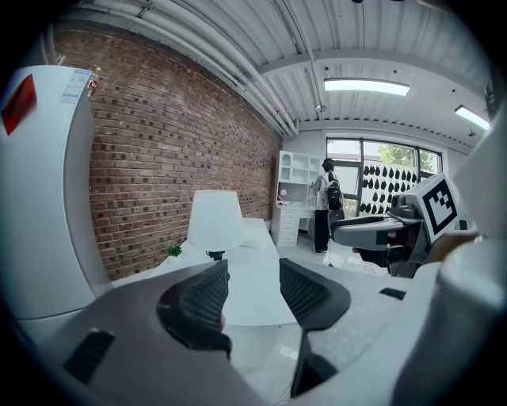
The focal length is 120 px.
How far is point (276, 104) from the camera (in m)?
1.640
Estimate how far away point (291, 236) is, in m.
2.214
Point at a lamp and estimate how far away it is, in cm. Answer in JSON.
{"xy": [215, 222], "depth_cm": 33.9}
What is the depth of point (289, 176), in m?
2.416
